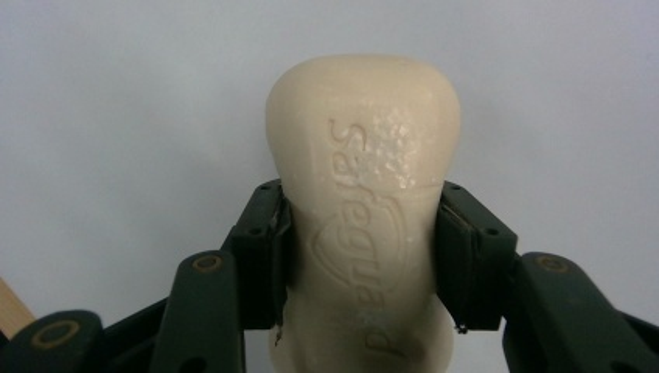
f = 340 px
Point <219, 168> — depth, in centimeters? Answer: 15.1
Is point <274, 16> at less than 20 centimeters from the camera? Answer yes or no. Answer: yes
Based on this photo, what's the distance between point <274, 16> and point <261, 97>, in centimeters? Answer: 3.7
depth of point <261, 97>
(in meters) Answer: 0.151
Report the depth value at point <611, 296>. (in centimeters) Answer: 15.7
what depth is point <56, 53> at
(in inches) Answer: 5.8
